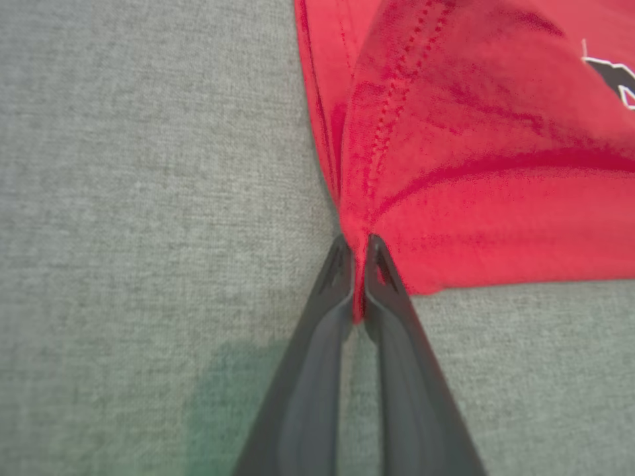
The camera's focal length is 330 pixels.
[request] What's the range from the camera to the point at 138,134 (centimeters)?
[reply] Approx. 9.7 cm.
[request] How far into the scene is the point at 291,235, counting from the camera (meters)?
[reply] Approx. 0.096 m.
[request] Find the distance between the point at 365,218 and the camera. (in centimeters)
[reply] Approx. 9.5 cm.
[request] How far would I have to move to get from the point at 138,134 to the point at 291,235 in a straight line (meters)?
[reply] Approx. 0.054 m.
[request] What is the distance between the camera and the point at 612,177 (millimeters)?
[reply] Approx. 125 mm.
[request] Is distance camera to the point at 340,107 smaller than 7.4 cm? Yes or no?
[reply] No.
